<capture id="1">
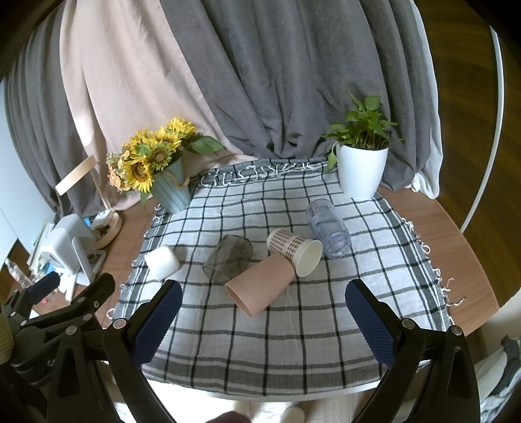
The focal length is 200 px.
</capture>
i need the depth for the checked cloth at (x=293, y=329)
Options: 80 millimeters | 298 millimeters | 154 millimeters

298 millimeters

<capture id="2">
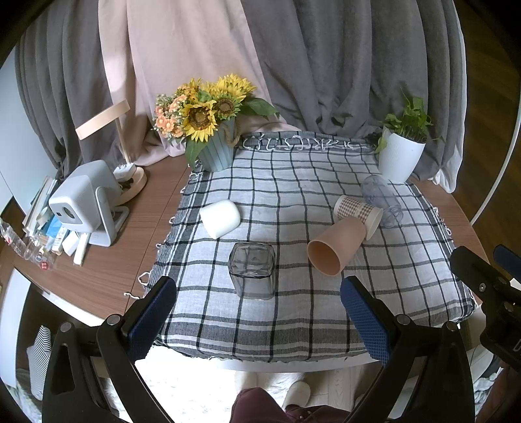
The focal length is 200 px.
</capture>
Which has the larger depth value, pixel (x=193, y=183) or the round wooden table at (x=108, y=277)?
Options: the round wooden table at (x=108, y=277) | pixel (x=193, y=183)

pixel (x=193, y=183)

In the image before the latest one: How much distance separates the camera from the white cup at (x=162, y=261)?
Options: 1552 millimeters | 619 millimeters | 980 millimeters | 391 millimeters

391 millimeters

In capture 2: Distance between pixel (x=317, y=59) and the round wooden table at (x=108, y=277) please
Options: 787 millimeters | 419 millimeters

787 millimeters

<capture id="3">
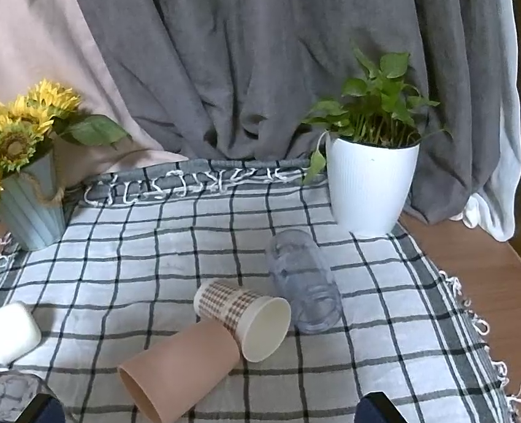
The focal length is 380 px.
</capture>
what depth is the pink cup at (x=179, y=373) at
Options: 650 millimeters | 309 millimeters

309 millimeters

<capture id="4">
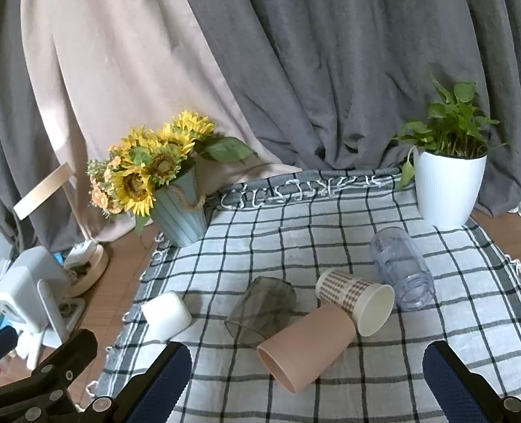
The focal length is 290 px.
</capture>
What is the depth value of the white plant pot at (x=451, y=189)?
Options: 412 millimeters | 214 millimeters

412 millimeters

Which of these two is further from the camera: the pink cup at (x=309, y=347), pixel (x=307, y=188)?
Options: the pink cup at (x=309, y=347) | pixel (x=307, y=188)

pixel (x=307, y=188)

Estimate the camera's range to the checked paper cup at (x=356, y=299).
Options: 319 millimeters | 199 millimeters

319 millimeters

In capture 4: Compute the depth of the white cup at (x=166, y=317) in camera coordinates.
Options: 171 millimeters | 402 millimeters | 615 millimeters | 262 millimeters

402 millimeters

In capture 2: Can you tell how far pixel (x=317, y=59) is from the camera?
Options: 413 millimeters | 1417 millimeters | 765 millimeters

413 millimeters

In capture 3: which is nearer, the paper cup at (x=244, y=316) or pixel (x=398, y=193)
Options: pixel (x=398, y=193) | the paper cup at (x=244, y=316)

the paper cup at (x=244, y=316)

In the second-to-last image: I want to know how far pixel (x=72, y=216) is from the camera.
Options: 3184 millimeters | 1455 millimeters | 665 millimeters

665 millimeters

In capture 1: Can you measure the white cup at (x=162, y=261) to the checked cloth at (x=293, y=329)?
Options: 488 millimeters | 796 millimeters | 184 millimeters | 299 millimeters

299 millimeters

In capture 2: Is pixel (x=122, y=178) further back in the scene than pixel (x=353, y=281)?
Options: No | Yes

Yes

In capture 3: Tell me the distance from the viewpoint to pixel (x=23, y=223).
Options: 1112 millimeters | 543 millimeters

543 millimeters

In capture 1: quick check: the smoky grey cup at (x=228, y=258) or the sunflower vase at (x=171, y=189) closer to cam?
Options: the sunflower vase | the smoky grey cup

the smoky grey cup

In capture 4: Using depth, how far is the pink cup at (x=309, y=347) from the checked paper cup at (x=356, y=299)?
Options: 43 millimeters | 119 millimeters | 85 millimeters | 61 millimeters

85 millimeters

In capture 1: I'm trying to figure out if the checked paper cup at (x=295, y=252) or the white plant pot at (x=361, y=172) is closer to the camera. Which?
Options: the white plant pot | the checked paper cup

the checked paper cup

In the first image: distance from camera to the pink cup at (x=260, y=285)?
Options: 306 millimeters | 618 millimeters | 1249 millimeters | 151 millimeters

306 millimeters

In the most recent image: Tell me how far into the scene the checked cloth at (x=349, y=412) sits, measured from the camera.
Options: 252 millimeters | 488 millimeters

252 millimeters

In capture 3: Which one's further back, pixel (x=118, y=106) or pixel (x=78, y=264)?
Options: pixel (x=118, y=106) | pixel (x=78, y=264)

pixel (x=118, y=106)

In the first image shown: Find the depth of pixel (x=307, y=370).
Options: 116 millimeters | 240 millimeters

240 millimeters

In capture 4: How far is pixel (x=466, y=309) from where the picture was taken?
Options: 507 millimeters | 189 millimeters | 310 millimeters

310 millimeters

